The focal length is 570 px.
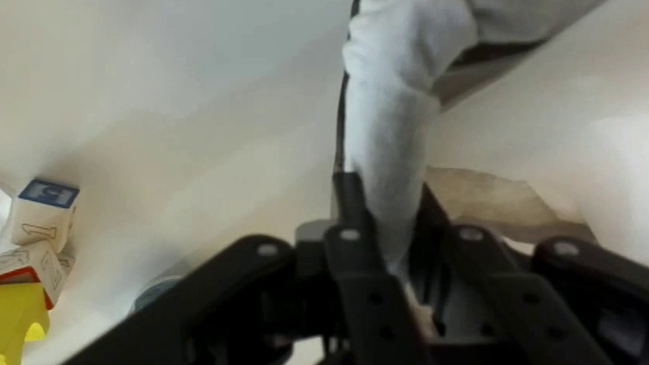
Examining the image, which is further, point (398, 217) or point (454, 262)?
point (398, 217)

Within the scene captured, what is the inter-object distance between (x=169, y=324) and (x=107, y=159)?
0.886ft

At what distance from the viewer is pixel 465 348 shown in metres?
0.099

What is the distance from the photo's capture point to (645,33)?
0.147 m

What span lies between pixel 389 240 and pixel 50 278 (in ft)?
0.779

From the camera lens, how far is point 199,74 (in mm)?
333

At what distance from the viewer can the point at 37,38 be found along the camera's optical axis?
0.308 meters

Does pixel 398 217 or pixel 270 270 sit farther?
pixel 398 217

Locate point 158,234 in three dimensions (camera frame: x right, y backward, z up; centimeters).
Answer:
(-10.8, -36.6, -3.4)

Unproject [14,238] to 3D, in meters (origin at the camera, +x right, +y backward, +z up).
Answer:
(-0.180, -0.317, -0.032)

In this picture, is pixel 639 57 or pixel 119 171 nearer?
pixel 639 57

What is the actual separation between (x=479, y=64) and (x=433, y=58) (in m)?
0.026

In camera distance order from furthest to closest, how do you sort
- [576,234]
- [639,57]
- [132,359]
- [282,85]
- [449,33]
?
[282,85]
[576,234]
[639,57]
[449,33]
[132,359]

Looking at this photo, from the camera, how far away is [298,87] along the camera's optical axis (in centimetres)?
34.7

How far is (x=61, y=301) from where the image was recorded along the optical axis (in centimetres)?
37.1

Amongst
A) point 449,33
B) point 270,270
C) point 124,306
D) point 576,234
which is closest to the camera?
point 270,270

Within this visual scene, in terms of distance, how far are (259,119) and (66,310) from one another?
7.27 inches

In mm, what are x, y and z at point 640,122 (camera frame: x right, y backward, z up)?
(99, -191, 19)

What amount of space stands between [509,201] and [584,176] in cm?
3.0

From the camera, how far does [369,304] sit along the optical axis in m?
0.099

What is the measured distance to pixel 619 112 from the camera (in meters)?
0.186

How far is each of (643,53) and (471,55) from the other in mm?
44

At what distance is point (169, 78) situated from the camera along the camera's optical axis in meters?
0.330
